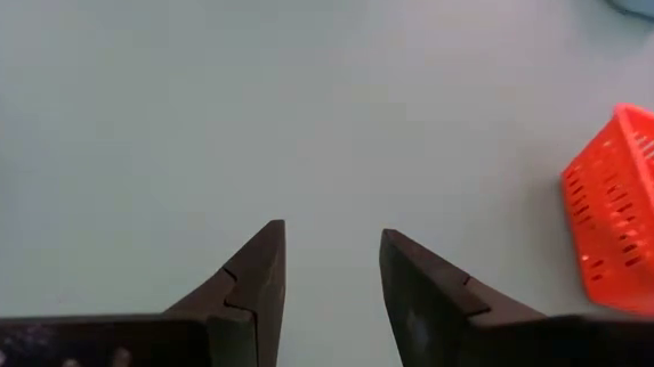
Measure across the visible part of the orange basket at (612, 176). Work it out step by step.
Actual size ≈ 10.3 cm
Edge pixels: (611, 117), (611, 307)
Size in the image = 307 − 117 = 190 px
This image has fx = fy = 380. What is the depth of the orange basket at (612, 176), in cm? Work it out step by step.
Distance = focal length × actual size ÷ size in the image = 380 × 10.3 ÷ 190 = 20.6 cm
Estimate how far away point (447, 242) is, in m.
0.196
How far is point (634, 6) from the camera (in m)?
0.412
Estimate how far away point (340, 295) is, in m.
0.167
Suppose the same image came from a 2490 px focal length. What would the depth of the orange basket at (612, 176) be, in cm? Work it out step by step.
Distance = focal length × actual size ÷ size in the image = 2490 × 10.3 ÷ 190 = 135.0 cm
